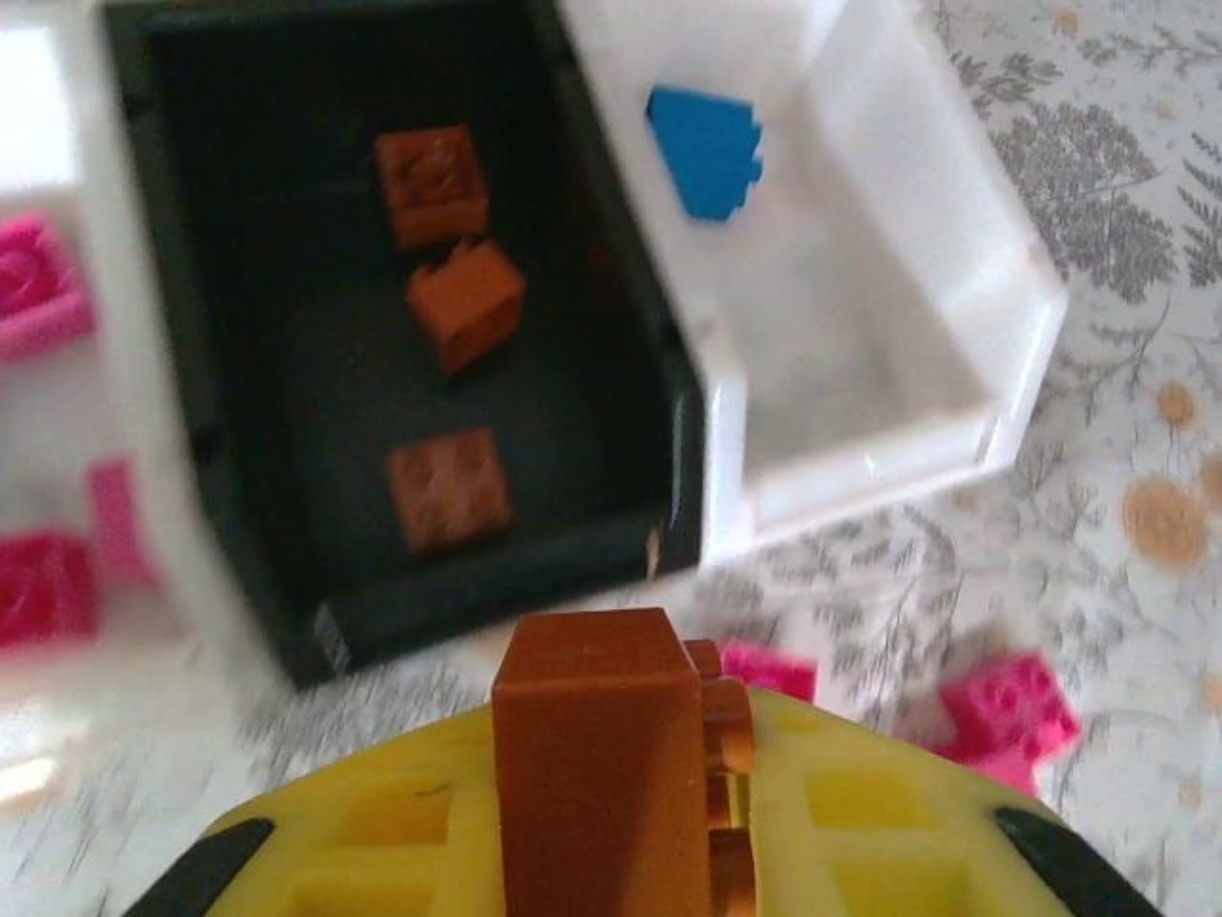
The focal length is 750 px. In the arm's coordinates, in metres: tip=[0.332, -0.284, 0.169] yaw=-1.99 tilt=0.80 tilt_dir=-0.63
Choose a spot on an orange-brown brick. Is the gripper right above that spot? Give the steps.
Orange-brown brick: at (594, 713)
Spot straight below the gripper: (631, 732)
Error right in the picture ~ -0.009 m
Error up in the picture ~ 0.003 m
Picture right, in the arm's axes = (cos(yaw), sin(yaw)) = (cos(-1.99), sin(-1.99)) = (-0.407, -0.913)
Picture up, in the arm's axes = (-sin(yaw), cos(yaw)) = (0.913, -0.407)
Move = error right * picture right + error up * picture up = -0.009 * (-0.407, -0.913) + 0.003 * (0.913, -0.407) = (0.006, 0.007) m
New position = tip + move = (0.332, -0.284) + (0.006, 0.007) = (0.338, -0.277) m
Distance to move = sqrt(0.006**2 + 0.007**2) = 0.009 m
Lined up (within 0.02 m)? 0.009 < 0.02, so yes
